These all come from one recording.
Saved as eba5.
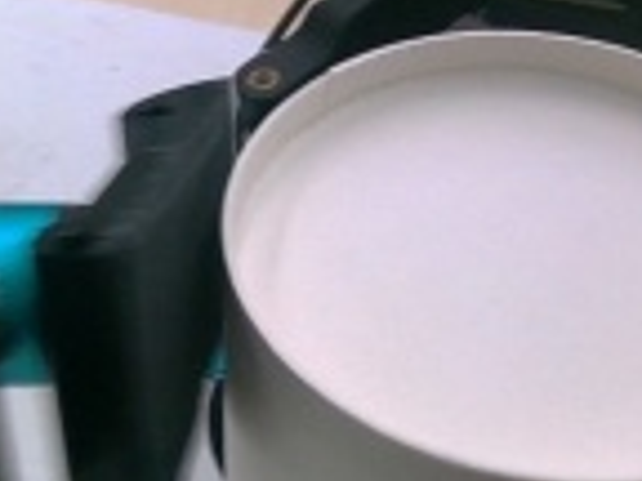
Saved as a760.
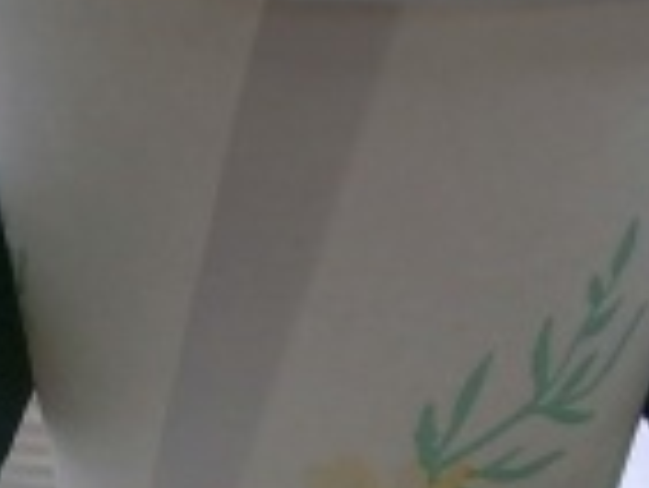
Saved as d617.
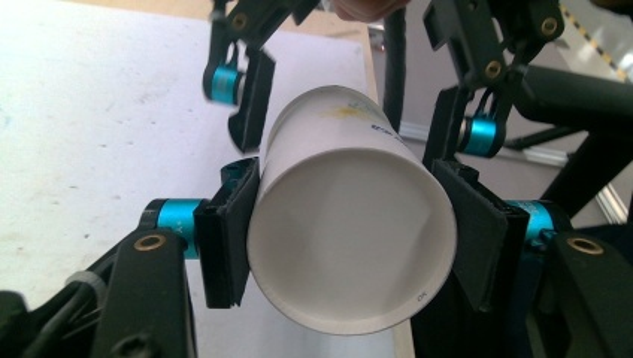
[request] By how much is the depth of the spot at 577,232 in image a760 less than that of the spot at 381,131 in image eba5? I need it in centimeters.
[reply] 2.5 centimetres
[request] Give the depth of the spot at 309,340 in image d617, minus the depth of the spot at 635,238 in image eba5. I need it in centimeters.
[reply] 10.2 centimetres
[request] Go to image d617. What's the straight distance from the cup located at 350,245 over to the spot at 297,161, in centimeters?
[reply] 2.6 centimetres
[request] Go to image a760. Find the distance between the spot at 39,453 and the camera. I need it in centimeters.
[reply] 19.4 centimetres
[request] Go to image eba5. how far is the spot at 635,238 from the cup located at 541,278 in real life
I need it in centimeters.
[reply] 1.0 centimetres
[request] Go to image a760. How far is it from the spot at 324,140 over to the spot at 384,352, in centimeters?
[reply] 1.7 centimetres
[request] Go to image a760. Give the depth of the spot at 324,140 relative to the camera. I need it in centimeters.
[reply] 6.2 centimetres
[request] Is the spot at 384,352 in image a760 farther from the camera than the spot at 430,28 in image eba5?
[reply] no
